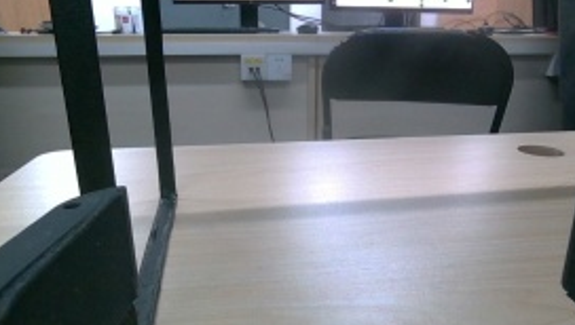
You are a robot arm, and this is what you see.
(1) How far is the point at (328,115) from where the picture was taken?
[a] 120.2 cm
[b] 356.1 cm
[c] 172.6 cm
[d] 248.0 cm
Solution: a
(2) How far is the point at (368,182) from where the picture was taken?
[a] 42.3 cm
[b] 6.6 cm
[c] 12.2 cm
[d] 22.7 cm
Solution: a
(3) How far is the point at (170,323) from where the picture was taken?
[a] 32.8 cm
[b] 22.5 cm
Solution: b
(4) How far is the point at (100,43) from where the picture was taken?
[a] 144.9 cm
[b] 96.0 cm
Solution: a
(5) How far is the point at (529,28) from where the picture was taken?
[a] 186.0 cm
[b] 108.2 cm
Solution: a
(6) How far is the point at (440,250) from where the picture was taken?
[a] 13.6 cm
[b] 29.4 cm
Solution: b
